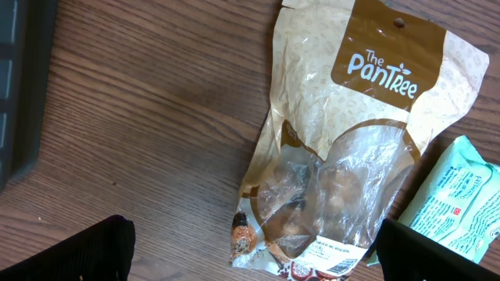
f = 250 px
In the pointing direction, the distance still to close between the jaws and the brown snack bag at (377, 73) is 9 centimetres.
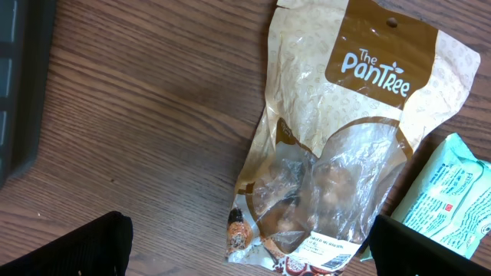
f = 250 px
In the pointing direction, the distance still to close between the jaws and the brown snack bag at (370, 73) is 9 centimetres.
